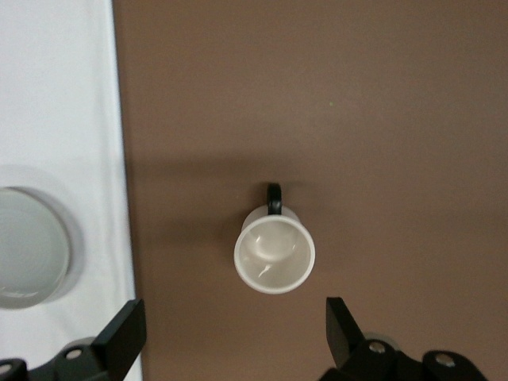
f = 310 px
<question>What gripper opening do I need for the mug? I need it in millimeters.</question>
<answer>93 millimeters</answer>
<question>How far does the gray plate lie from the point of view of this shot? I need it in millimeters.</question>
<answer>449 millimeters</answer>
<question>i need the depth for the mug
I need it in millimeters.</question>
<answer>440 millimeters</answer>
